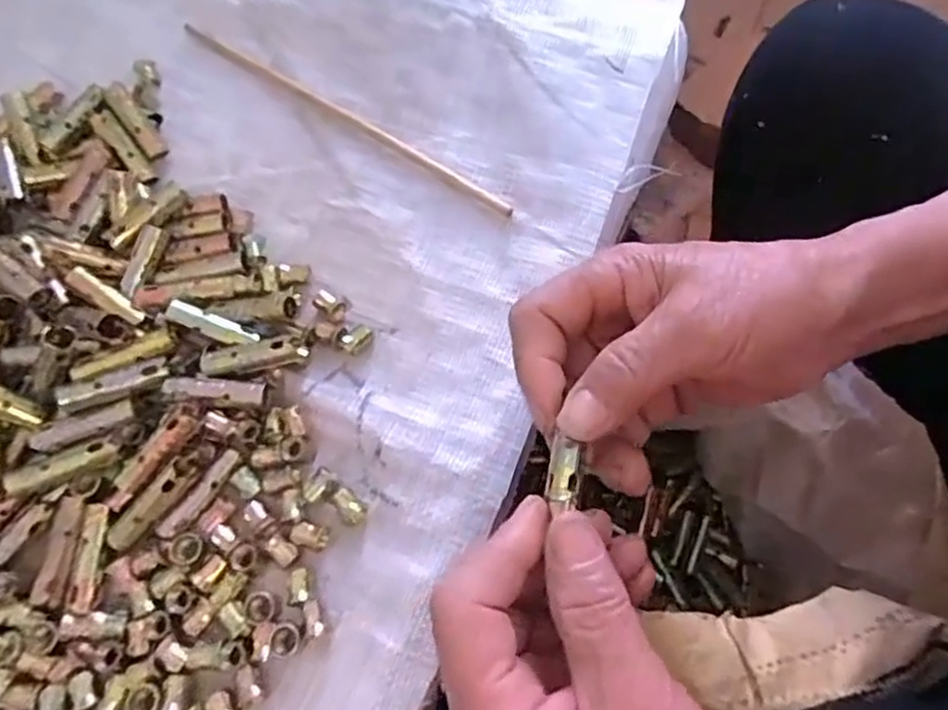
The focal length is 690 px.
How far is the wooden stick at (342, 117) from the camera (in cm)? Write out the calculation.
Edges: (184, 26), (513, 214)
Actual size ≈ 19.9 cm
Size in pixels = √((513 - 184)² + (214 - 26)²) = 379 px
Distance from the camera = focal length × actual size / size in pixels = 690 × 19.9 / 379 = 36.2 cm
